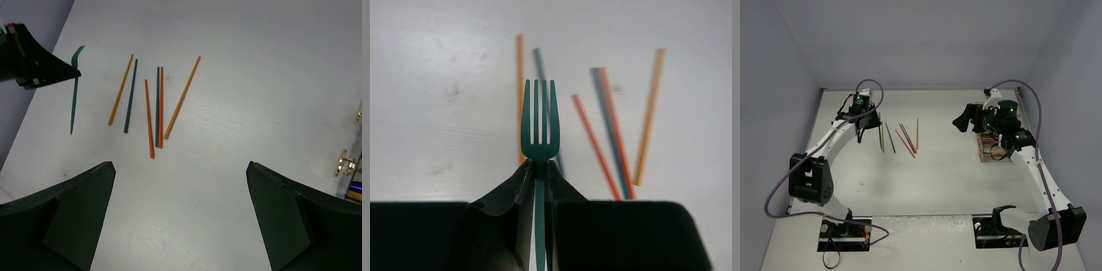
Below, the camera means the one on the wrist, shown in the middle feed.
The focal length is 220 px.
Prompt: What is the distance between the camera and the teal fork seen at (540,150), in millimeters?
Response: 134 millimeters

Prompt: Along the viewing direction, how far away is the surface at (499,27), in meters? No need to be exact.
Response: 0.23 meters

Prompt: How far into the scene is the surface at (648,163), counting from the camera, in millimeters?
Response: 315 millimeters

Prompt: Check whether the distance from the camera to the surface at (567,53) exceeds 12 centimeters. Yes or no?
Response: yes

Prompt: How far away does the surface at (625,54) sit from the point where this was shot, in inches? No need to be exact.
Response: 11 inches

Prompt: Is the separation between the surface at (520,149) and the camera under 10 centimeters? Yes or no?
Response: no

